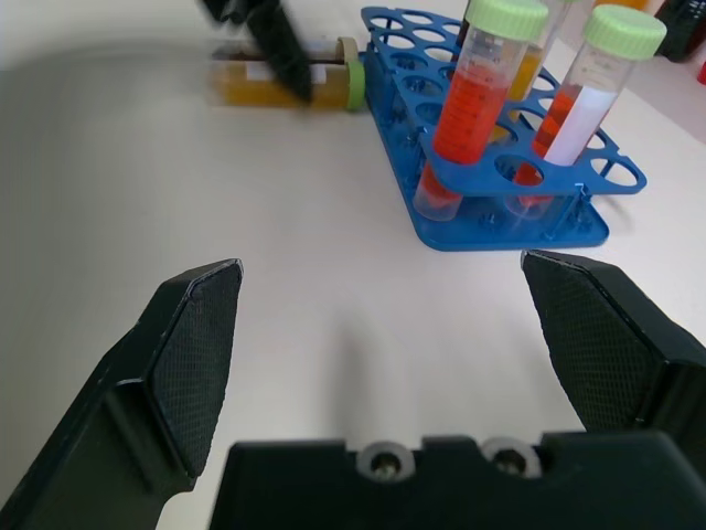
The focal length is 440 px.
Estimate the depth separation of the spot at (x=396, y=306) relative to the spot at (x=660, y=356). Answer in cm.
approx. 15.1 centimetres

i need the depth for the spot at (x=339, y=72)
Answer in cm.
approx. 31.9 centimetres

Is the spot at (x=616, y=352) more remote from the camera than the spot at (x=372, y=308)?
no

Can you tell how far the spot at (x=477, y=78) is from the camera in cm?
approx. 20.0 centimetres

